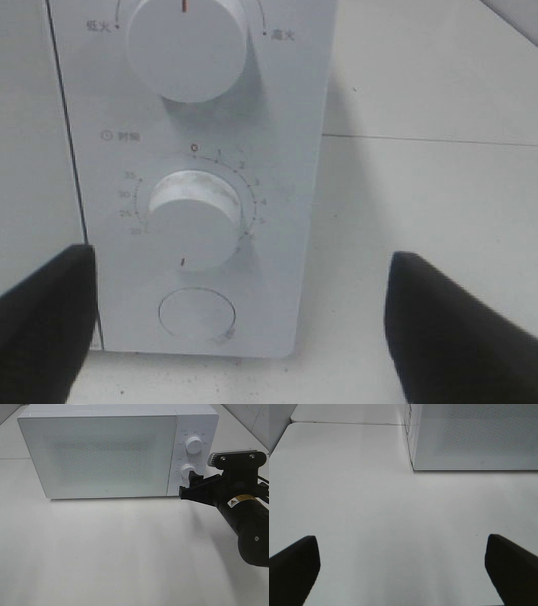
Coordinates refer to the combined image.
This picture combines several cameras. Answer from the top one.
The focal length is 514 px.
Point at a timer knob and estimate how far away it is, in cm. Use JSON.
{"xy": [197, 215], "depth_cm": 18.5}
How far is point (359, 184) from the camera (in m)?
0.405
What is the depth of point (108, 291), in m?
0.227
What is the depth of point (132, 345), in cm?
24.5
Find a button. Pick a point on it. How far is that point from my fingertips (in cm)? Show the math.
Where the fingertips would meet: at (248, 284), depth: about 12.0 cm
Button: at (196, 315), depth: about 23.4 cm
Ahead = object depth - fingertip depth = 23.4 - 12.0 = 11.4 cm
Right of the fingertips: about -2.3 cm
Down from the fingertips: about 4.4 cm
Distance = sqrt(ahead^2 + right^2 + down^2) = sqrt(11.4^2 + (-2.3)^2 + 4.4^2) = 12.4 cm
